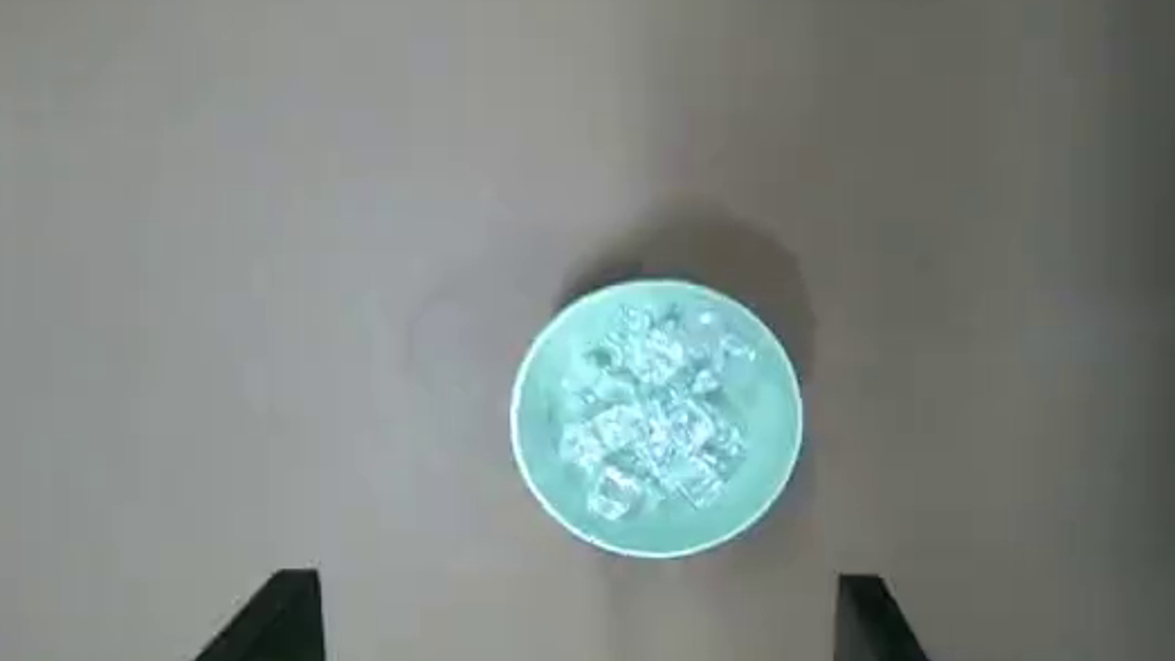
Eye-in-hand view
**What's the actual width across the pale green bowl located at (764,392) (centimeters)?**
13.5 centimeters

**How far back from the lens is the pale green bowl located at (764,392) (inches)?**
16.6 inches

